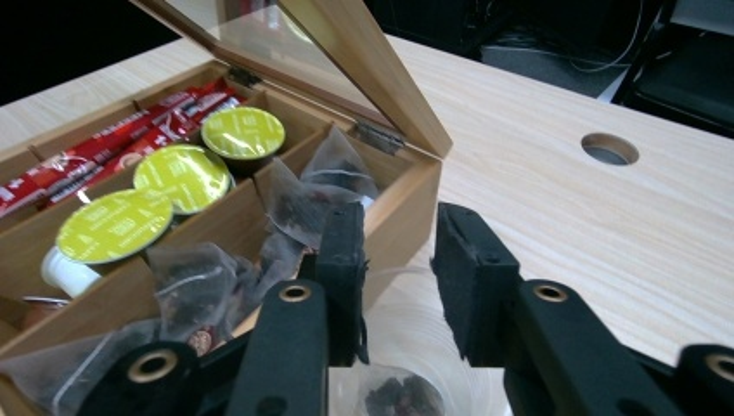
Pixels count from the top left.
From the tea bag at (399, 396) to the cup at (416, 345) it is 3.3 cm.
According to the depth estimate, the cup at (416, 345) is 22.6 cm from the camera.
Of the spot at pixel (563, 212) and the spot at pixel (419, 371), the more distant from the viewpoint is the spot at pixel (563, 212).
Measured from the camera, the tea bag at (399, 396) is 20.1 cm away.
